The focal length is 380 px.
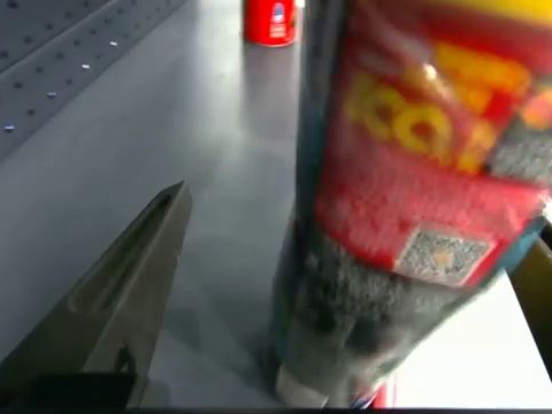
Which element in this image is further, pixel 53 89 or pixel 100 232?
pixel 53 89

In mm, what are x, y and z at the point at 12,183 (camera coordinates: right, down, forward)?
(-192, -17, 294)

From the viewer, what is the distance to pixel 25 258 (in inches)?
9.85

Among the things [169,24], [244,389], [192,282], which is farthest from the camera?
[169,24]

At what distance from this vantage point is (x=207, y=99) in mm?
378

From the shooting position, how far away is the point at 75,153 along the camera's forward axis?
0.320m

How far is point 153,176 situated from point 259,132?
0.100 meters

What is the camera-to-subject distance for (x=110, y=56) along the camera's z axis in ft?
1.355

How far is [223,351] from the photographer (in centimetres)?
21.1

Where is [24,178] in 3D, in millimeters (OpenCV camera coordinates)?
(-186, -21, 298)

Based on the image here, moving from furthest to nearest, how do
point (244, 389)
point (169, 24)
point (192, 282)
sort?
1. point (169, 24)
2. point (192, 282)
3. point (244, 389)

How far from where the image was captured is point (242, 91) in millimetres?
390

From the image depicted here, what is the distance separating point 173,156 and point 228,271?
12.3 cm

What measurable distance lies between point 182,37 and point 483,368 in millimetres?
462

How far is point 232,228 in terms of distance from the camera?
269 millimetres

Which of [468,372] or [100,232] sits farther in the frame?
[100,232]

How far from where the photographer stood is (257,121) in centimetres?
35.7

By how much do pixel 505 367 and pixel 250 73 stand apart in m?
0.357

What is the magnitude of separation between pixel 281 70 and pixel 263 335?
304mm

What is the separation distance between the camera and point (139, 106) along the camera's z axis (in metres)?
0.367

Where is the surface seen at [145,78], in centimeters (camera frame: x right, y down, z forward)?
(-13.2, -13.1, 40.2)

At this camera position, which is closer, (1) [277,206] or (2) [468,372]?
(2) [468,372]

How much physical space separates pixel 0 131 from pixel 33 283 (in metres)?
0.138
